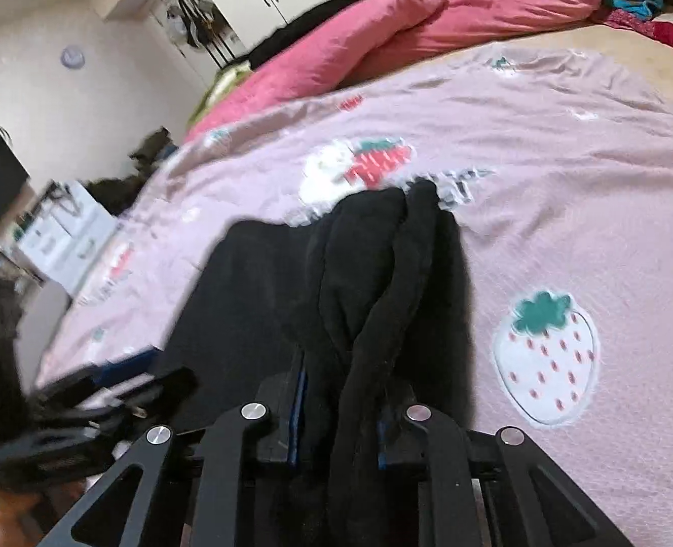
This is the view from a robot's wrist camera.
Prompt: Tell me the distance between the camera and the surface at [513, 358]. (Unit: centimeters)
Response: 13.9 centimetres

Prompt: Quick one: depth of the black garment seen at [379, 297]? (Unit: centimeters)
If it isn't there, say "can't see it".
Response: 13.0 centimetres

Prompt: From where this photo was taken, how far away is the surface at [538, 139]? (Unit: centimeters)
Response: 22.4 centimetres

Prompt: Would you say the bed seen at [591, 170] sits under 11 centimetres away from the camera? Answer yes or no. If it isn't there, say "can't see it".
Response: no

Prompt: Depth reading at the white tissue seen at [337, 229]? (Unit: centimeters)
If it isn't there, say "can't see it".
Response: can't see it

